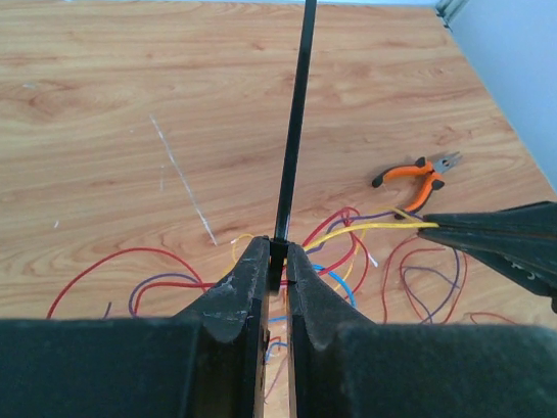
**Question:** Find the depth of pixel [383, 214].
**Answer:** It's 49cm away.

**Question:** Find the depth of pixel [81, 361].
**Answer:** It's 3cm away.

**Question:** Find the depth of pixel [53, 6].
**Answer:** It's 46cm away.

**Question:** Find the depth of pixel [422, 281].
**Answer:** It's 46cm away.

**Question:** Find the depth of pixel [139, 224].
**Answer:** It's 39cm away.

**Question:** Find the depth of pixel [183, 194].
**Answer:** It's 41cm away.

